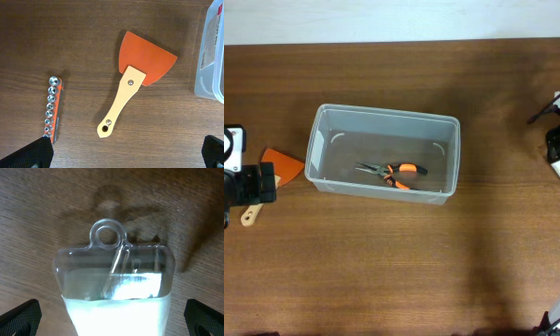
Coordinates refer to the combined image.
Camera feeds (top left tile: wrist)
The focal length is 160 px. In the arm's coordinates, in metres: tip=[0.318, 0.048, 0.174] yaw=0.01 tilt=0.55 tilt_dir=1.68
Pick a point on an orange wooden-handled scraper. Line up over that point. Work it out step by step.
Orange wooden-handled scraper: at (140, 68)
Spot straight below the gripper: (134, 117)
Error right in the image ≈ 0.010 m
Error up in the image ≈ 0.084 m
Image right, in the arm's axes = (cos(yaw), sin(yaw)) = (cos(0.01), sin(0.01)) = (1.000, 0.010)
Image up, in the arm's axes = (-sin(yaw), cos(yaw)) = (-0.010, 1.000)
Move = error right · image right + error up · image up = 0.010 · (1.000, 0.010) + 0.084 · (-0.010, 1.000) = (0.009, 0.084) m
Goal = tip + move = (0.318, 0.048) + (0.009, 0.084) = (0.327, 0.132) m
Length of the move = √(0.009² + 0.084²) = 0.084 m
Lined up before the move (within 0.02 m)? 0.084 ≥ 0.02, so no
